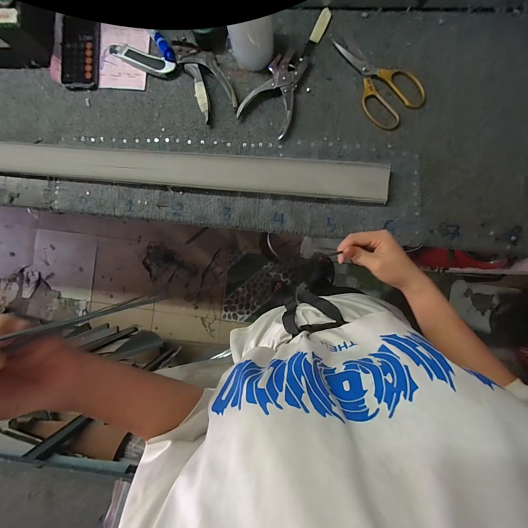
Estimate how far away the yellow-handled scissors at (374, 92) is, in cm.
44.3
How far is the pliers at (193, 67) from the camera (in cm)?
46.2
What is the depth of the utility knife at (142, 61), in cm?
47.4
